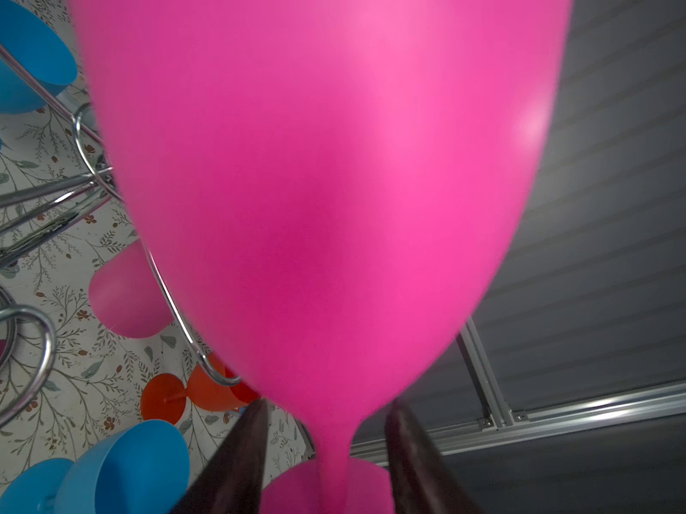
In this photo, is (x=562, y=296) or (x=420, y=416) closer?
(x=420, y=416)

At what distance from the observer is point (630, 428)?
0.534 m

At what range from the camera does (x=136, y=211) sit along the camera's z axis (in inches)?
2.39

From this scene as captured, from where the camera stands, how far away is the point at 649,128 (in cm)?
47.2

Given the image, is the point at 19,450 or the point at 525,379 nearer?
the point at 19,450

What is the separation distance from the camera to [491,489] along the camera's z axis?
0.529m

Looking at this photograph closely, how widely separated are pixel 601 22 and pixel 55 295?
0.868 meters

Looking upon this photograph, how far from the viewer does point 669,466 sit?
46.1cm

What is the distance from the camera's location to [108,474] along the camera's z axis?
28.5 centimetres

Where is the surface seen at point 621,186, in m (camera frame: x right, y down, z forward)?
(0.456, -0.109, 0.496)

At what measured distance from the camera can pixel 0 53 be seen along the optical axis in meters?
0.108

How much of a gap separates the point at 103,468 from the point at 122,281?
0.194m

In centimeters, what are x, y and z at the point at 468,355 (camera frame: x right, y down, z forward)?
(25.4, 18.7, 60.5)

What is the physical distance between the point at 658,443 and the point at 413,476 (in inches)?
27.01

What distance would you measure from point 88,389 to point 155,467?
0.521 feet

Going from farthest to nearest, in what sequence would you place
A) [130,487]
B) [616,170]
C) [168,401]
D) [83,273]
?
[616,170] > [168,401] > [83,273] > [130,487]

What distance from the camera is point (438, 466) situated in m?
0.070

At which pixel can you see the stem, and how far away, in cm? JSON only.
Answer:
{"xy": [333, 459], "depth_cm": 7.7}
